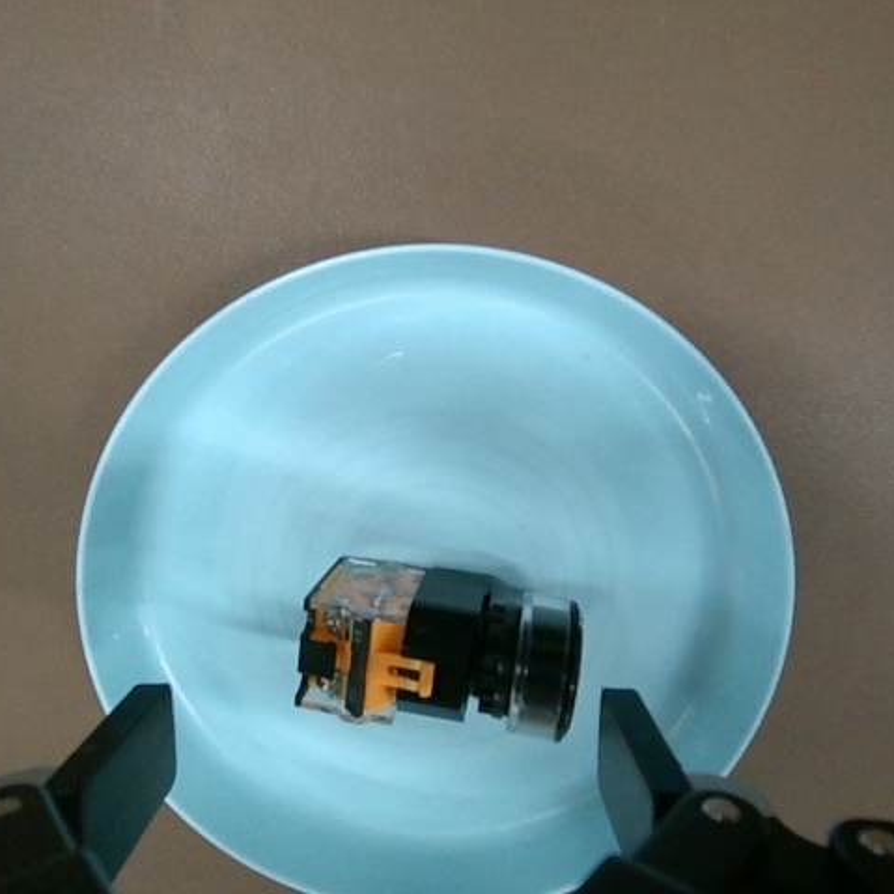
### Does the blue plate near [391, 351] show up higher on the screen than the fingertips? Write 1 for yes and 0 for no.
1.

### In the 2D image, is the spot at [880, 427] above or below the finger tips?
The spot at [880, 427] appears above the finger tips in the 2D image.

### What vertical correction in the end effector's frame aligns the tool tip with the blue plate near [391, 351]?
The up/down offset of the blue plate near [391, 351] from the tool axis, in the gripper frame, is 8.6 centimeters up.

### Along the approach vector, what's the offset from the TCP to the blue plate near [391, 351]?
The remaining forward travel before the fingers are even with the blue plate near [391, 351] is 2.8 centimeters.

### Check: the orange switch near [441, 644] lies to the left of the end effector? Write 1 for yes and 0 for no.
0

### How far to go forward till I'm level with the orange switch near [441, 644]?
Along the gripper's pointing direction, the orange switch near [441, 644] lies ahead of the fingertips by 0.7 centimeters.

